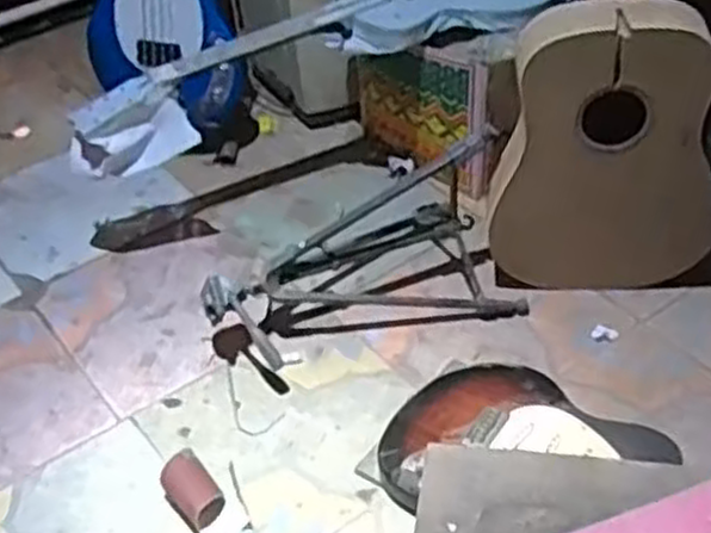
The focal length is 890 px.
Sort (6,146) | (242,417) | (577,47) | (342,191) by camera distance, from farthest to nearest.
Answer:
(6,146), (342,191), (242,417), (577,47)

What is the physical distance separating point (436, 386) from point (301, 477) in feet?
0.830

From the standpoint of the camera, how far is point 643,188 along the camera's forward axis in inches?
56.10

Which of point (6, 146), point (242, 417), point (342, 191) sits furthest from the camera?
point (6, 146)

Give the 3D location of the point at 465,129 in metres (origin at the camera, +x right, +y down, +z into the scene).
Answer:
(0.209, -0.256, 1.705)

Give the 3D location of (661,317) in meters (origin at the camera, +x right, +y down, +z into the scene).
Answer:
(0.528, 0.088, 1.513)

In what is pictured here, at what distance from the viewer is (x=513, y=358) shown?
58.70 inches

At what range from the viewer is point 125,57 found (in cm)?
186.3

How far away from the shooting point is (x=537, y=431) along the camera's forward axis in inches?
51.32

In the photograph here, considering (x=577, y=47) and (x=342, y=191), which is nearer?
(x=577, y=47)

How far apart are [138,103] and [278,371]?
1.717 ft

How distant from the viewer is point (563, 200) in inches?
57.50

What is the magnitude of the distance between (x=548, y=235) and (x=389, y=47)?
0.451 meters

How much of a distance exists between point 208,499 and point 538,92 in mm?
776

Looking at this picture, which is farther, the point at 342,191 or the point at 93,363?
the point at 342,191

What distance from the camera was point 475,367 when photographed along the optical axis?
4.696 feet

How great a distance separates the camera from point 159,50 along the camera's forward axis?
1860mm

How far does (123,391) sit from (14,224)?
0.534 m

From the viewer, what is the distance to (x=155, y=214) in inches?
72.35

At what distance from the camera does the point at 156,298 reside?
65.97 inches

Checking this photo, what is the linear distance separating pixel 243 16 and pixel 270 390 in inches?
32.66

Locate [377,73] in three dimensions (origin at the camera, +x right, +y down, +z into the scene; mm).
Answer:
(45, -375, 1797)

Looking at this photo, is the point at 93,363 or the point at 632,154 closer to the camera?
the point at 632,154
